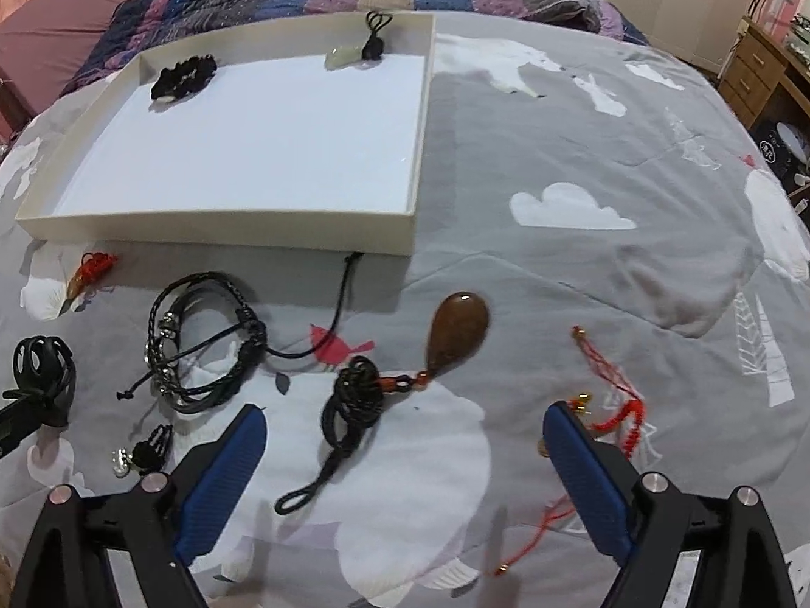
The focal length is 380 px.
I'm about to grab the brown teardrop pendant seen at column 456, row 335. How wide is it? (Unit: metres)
0.025 m.

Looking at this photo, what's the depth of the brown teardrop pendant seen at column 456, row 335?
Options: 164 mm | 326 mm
164 mm

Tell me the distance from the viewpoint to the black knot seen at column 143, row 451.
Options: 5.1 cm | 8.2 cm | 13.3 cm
13.3 cm

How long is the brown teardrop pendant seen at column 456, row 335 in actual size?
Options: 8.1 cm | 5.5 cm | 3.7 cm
3.7 cm

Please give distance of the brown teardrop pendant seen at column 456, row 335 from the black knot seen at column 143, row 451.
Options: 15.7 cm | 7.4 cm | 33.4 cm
15.7 cm

